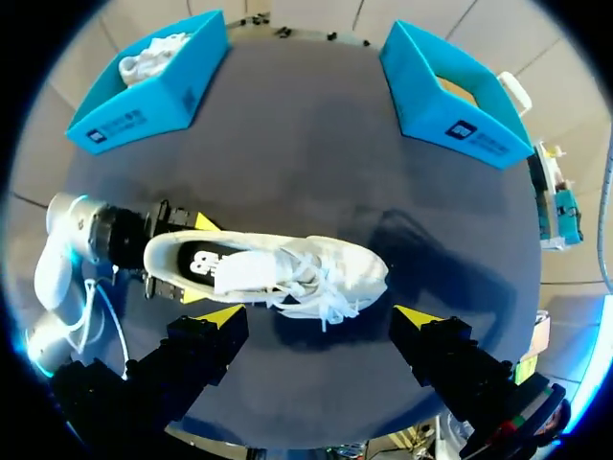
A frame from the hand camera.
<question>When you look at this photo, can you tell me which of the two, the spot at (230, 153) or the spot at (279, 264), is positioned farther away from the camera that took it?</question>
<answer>The spot at (230, 153).</answer>
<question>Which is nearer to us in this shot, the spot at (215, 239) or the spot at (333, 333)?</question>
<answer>The spot at (215, 239).</answer>
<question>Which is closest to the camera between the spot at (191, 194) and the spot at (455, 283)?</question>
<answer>The spot at (191, 194).</answer>
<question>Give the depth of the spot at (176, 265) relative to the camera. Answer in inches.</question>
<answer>About 8.5 inches.</answer>
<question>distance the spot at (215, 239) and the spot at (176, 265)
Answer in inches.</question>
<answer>About 3.4 inches.</answer>
